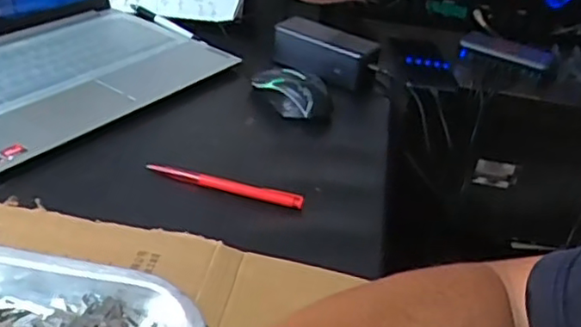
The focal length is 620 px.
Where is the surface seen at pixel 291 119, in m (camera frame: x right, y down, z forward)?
(0.001, -0.047, 0.659)

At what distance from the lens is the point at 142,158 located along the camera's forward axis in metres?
0.56

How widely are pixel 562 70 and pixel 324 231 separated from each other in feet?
1.86

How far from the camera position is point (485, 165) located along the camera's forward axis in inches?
37.35

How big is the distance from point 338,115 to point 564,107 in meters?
0.43

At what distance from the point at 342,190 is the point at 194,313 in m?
0.24

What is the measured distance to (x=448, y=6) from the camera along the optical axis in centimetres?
104.1

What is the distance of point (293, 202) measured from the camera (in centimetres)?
53.7

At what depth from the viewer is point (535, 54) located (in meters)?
0.98

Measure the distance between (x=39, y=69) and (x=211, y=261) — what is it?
0.35 metres

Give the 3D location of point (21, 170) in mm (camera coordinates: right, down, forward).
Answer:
(-234, 6, 532)

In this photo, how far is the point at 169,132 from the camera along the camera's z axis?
59.6cm

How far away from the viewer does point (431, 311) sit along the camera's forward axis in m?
0.34

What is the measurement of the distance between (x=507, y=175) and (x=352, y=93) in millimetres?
355

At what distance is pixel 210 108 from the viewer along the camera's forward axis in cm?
64.4

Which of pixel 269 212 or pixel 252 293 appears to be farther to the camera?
pixel 269 212

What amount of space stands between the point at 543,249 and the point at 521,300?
71.3cm

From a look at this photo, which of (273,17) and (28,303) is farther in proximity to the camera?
(273,17)

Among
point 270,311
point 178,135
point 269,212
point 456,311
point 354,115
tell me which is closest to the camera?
point 456,311

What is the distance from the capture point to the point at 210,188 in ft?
1.80

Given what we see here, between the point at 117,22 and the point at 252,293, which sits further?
the point at 117,22

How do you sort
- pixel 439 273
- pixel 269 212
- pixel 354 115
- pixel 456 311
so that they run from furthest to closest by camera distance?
pixel 354 115, pixel 269 212, pixel 439 273, pixel 456 311

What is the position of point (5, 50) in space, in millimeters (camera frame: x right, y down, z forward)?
(-321, -128, 691)
